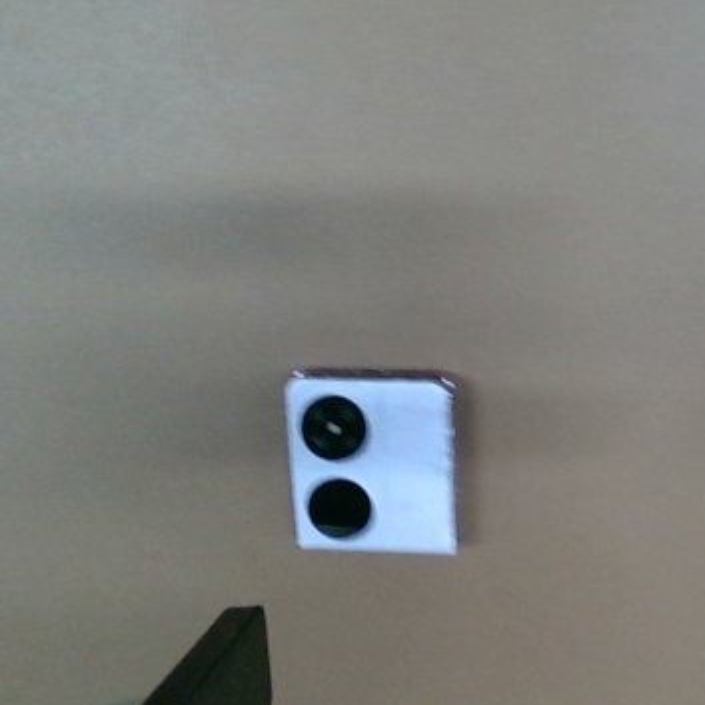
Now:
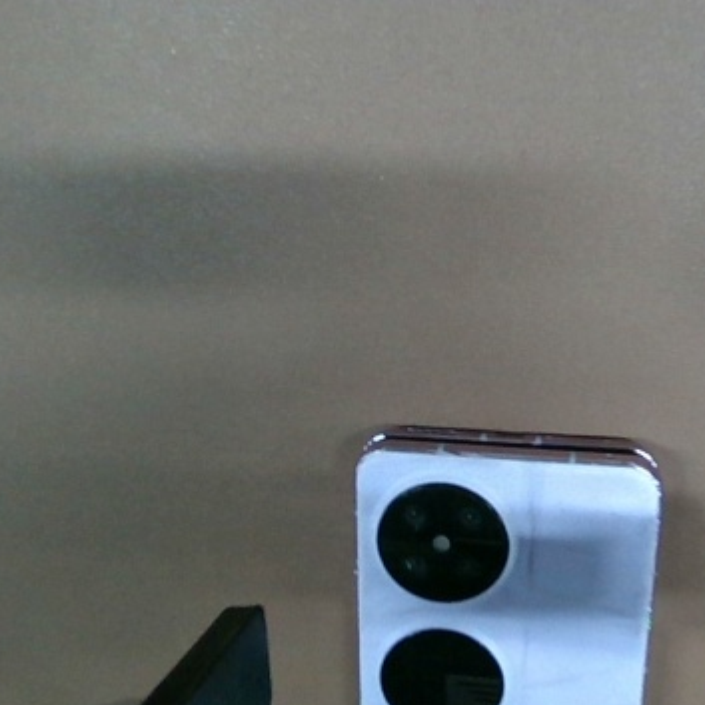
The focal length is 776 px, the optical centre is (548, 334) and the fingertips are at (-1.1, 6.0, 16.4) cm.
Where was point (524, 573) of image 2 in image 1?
[379, 444]
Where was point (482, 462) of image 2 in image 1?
[354, 383]
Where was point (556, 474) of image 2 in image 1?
[391, 389]
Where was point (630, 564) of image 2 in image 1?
[435, 437]
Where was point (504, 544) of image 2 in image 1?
[367, 428]
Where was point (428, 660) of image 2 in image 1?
[332, 496]
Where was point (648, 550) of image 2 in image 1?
[444, 428]
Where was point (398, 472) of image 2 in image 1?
[307, 390]
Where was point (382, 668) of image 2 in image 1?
[306, 500]
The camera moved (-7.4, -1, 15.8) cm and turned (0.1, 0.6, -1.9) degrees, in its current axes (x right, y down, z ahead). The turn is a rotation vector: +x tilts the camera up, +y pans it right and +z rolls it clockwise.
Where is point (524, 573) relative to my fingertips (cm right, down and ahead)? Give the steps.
In image 1: (379, 444)
Lens distortion: small
With the camera's turn undone = (379, 444) rotated by (-0.1, -0.6, 1.9) degrees = (367, 440)
Disparity in x = 367 - 524 = -157 px
Pixels from centre = 367 - 548 = -181 px
Depth = (focal length · move right - pixels from centre · move ahead) / disparity = (776 · (-7.4) - (-181) · 15.8) / (-157) = (-5742.4 - (-2859.8)) / (-157) = -2882.6 / (-157) = 18.4 cm
Right of the camera = (x - centre x) · depth / focal length = (524 - 548) · 18.4 / 776 = -0.6 cm
Down from the camera = (y - centre y) · depth / focal length = (573 - 334) · 18.4 / 776 = 5.7 cm
Offset = (right, down, depth) - fingertips = (-0.6, 5.7, 18.4) - (-1.1, 6.0, 16.4) = (0.5, -0.3, 2.0) cm
Between the fingers? no
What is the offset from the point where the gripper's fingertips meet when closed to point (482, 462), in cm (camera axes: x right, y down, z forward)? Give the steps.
In image 1: (354, 383)
Lens distortion: small
With the camera's turn undone = (354, 383) rotated by (-0.1, -0.6, 1.9) degrees = (344, 378)
Disparity in x = 344 - 482 = -138 px
Pixels from centre = 344 - 548 = -204 px
Depth = (focal length · move right - pixels from centre · move ahead) / disparity = (776 · (-7.4) - (-204) · 15.8) / (-138) = (-5742.4 - (-3223.2)) / (-138) = -2519.2 / (-138) = 18.3 cm
Right of the camera = (x - centre x) · depth / focal length = (482 - 548) · 18.3 / 776 = -1.6 cm
Down from the camera = (y - centre y) · depth / focal length = (462 - 334) · 18.3 / 776 = 3.0 cm
Offset = (right, down, depth) - fingertips = (-1.6, 3.0, 18.3) - (-1.1, 6.0, 16.4) = (-0.5, -3.0, 1.9) cm
Between the fingers? no
